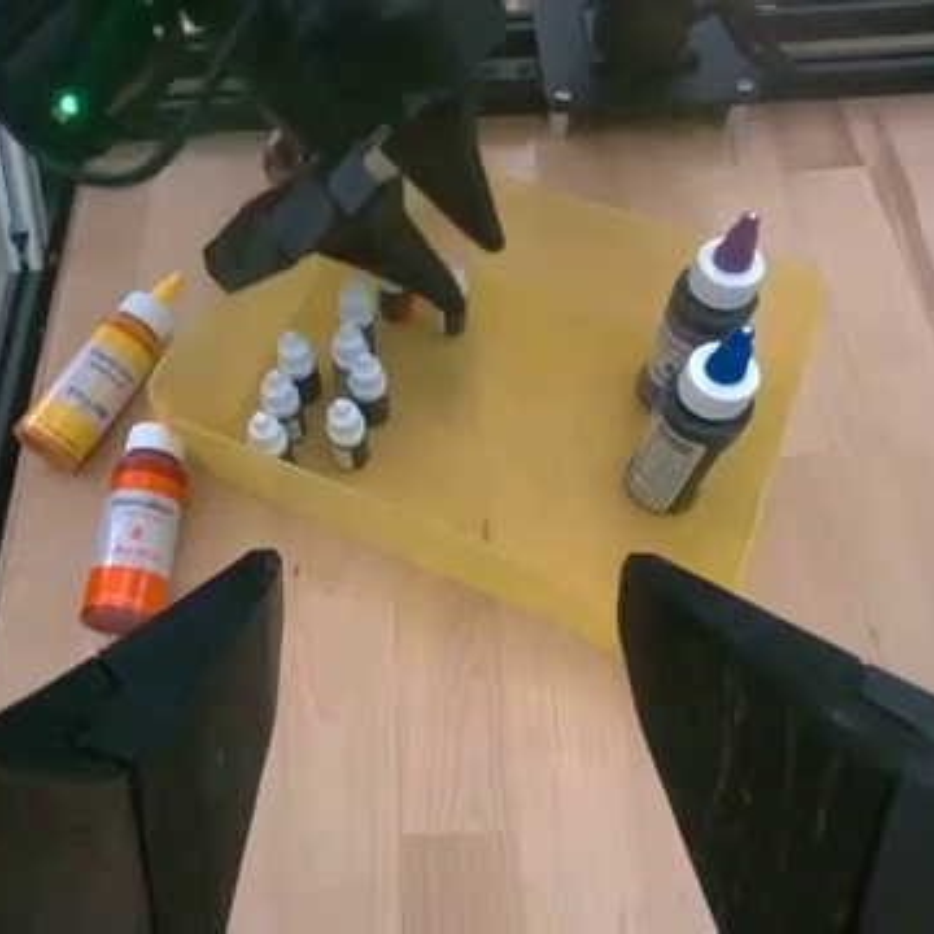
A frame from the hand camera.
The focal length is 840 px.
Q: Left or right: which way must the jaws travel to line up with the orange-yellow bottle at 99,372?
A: Left.
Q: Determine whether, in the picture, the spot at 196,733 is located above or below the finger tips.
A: Below.
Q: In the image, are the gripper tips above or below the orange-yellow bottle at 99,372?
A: Below.
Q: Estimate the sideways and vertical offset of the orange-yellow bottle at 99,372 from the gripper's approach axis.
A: Left 149 mm / down 48 mm.
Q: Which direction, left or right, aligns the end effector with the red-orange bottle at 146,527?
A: Left.
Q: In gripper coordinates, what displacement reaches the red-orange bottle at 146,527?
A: Left 113 mm / down 100 mm / forward 238 mm.
